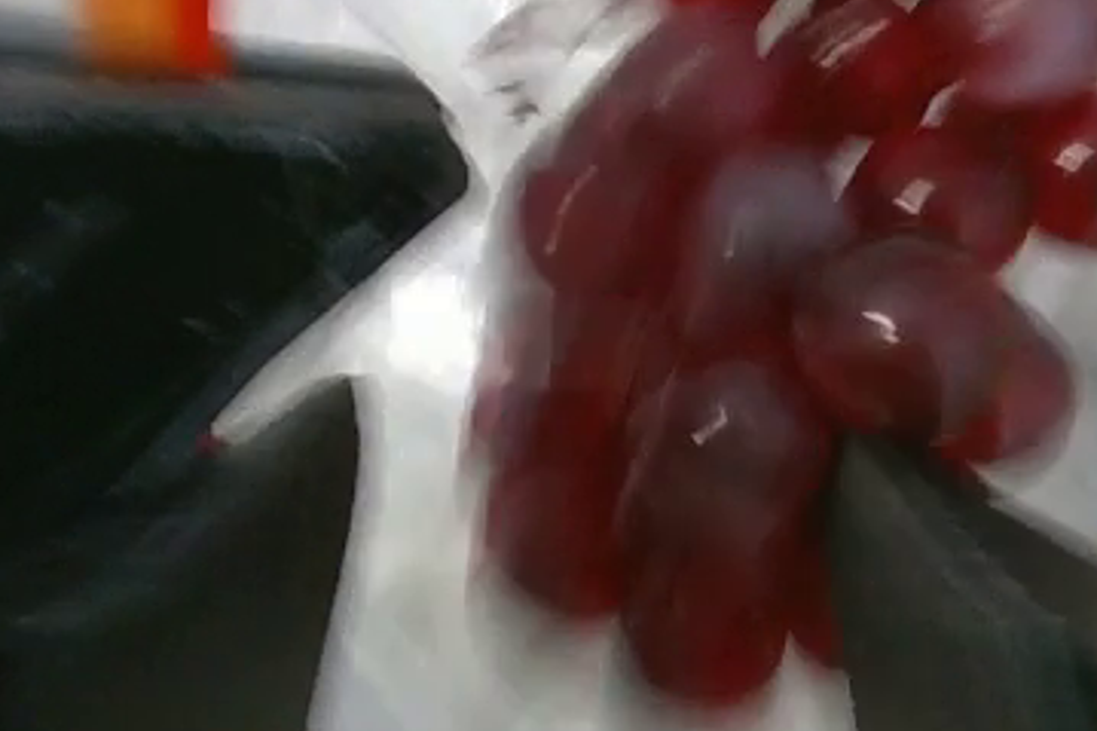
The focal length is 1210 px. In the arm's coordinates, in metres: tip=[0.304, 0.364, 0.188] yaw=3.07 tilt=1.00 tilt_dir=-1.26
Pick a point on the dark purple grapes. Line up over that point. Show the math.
Dark purple grapes: pixel (844, 267)
Going straight down, the gripper lands at: (579, 405)
Error right in the picture ≈ 0.035 m
Error up in the picture ≈ 0.018 m
Picture right, in the arm's axes = (cos(yaw), sin(yaw)) = (cos(3.07), sin(3.07)) = (-0.997, 0.072)
Picture up, in the arm's axes = (-sin(yaw), cos(yaw)) = (-0.072, -0.997)
Move = error right · picture right + error up · picture up = 0.035 · (-0.997, 0.072) + 0.018 · (-0.072, -0.997) = (-0.036, -0.015) m
Target = tip + move = (0.304, 0.364) + (-0.036, -0.015) = (0.268, 0.349) m
Length of the move = √((-0.036)² + (-0.015)²) = 0.039 m
Lined up to begin with (within 0.02 m)? 0.039 ≥ 0.02, so no
